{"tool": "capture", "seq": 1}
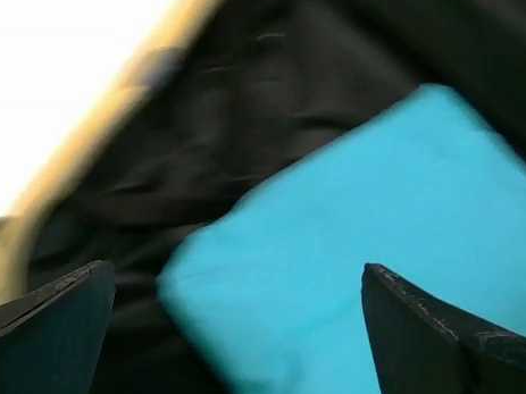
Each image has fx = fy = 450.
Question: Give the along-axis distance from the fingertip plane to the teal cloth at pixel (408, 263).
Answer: 11.5 cm

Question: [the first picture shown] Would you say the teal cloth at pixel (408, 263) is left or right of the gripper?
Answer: Right

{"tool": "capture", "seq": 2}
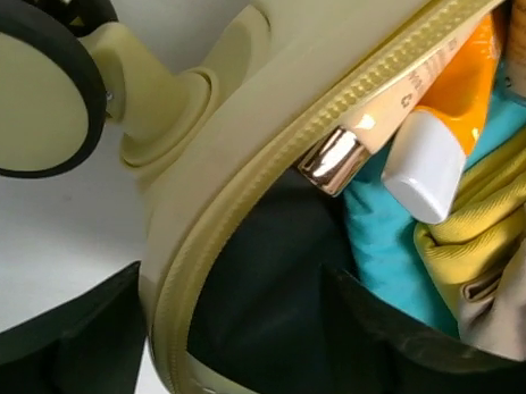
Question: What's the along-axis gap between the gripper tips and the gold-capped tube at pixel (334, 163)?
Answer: 3.1 cm

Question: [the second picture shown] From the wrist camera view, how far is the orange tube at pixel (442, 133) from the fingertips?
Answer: 9.1 cm

